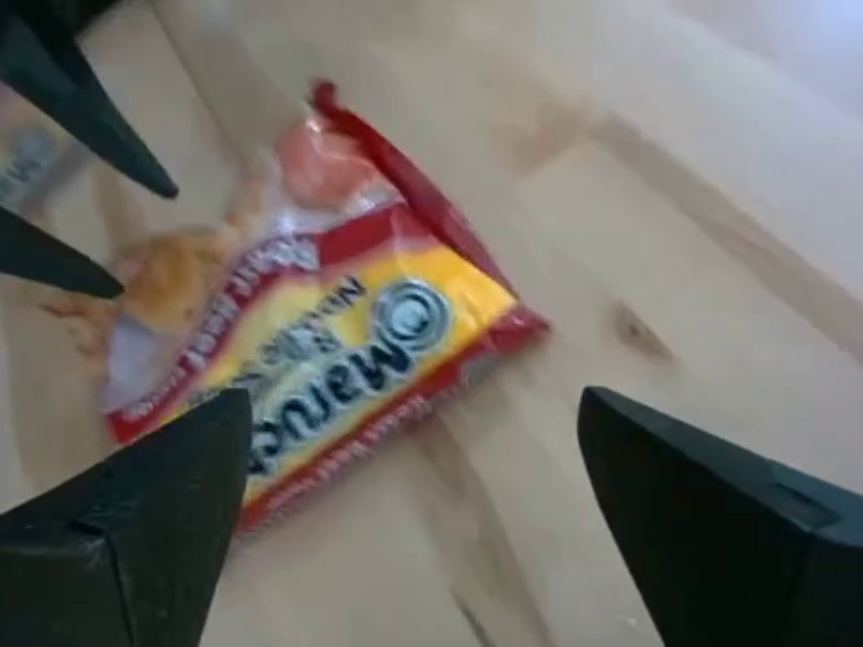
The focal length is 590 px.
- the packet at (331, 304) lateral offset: Left 23 mm
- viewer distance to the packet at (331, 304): 174 mm
